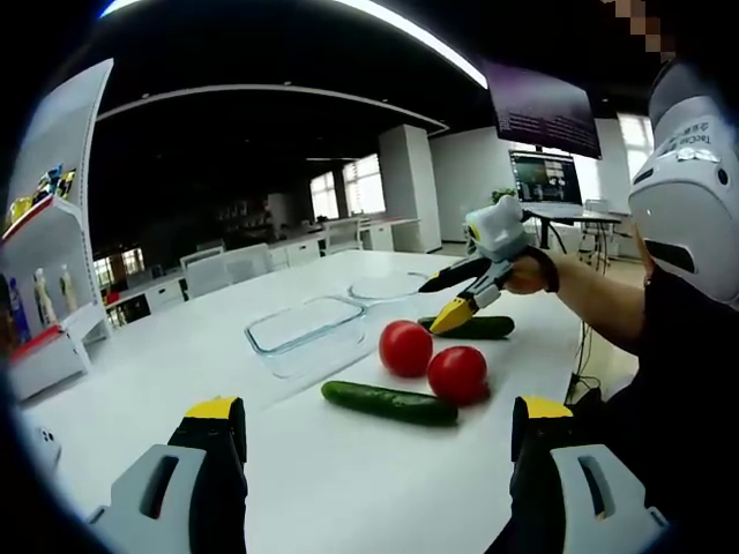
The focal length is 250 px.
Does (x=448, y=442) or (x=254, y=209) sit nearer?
(x=448, y=442)

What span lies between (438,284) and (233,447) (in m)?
0.370

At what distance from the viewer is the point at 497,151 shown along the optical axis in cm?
380.2

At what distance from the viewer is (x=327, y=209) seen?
474.9 cm

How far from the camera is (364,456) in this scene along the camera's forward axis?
189mm

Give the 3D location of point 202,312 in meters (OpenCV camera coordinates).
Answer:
(-0.593, 0.109, 0.669)

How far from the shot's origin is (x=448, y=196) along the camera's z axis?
4.865 metres

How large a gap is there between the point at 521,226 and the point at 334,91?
3.311 meters

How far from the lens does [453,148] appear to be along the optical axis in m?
4.428

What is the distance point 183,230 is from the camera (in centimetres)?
279.4

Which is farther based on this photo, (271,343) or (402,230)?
(402,230)

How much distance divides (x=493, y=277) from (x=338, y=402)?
23.8cm

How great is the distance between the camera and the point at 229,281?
1032 millimetres

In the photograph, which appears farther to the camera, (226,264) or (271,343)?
(226,264)

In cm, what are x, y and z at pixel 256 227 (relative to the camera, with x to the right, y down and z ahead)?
(-202.0, -87.6, 368.1)

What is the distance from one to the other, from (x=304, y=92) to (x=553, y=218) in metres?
3.102

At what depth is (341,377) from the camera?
1.045 ft
